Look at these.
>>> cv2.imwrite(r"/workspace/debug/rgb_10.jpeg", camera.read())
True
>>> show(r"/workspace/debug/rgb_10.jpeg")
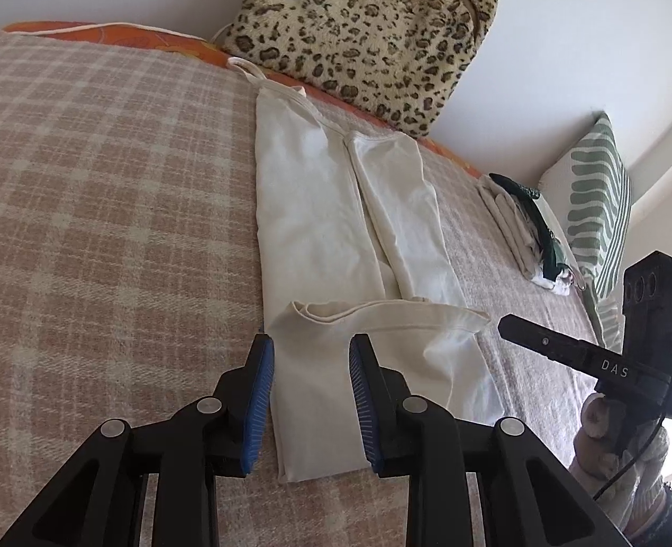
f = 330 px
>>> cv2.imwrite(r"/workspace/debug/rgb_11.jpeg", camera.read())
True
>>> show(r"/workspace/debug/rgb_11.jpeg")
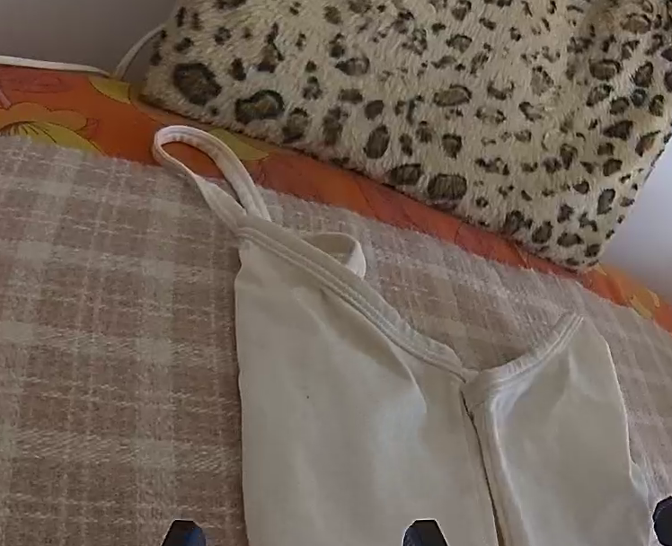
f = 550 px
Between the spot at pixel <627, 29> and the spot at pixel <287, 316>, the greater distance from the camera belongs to the spot at pixel <627, 29>.
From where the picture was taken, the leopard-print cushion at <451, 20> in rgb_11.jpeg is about 0.305 meters away.
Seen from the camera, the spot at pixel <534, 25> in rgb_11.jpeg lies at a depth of 0.319 meters.
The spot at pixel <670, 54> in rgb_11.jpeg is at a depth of 0.335 meters.
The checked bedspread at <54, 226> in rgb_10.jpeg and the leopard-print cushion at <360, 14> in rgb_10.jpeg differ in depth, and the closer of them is the checked bedspread.
